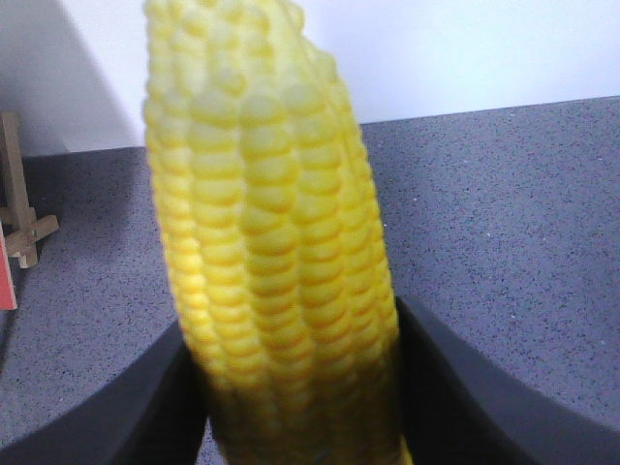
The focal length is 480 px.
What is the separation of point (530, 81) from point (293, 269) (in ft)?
1.625

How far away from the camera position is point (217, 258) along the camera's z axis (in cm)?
8.3

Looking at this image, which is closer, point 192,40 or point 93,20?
point 192,40

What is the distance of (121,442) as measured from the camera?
0.064 meters

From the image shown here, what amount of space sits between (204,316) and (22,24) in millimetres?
488

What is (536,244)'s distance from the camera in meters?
0.442

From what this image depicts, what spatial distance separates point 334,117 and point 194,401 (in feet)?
0.204

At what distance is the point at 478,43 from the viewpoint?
45.4 cm

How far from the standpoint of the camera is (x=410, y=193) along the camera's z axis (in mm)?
494

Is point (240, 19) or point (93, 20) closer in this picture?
point (240, 19)

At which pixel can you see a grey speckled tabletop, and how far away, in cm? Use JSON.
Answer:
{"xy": [504, 203], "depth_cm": 46.9}

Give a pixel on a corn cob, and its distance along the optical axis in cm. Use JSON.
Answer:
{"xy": [276, 252], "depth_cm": 8.2}

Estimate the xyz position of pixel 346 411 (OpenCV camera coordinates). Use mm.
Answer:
(9, 39, 93)

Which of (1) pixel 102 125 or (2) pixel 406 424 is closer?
(2) pixel 406 424

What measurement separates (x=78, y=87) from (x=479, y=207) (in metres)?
0.441

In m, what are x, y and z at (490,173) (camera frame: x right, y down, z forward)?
(0.196, -0.039, 0.488)

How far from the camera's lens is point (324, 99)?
80 mm

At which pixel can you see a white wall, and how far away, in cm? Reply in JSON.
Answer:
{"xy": [465, 48], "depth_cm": 46.0}

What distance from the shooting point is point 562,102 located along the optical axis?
1.689ft

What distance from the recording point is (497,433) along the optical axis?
0.063m
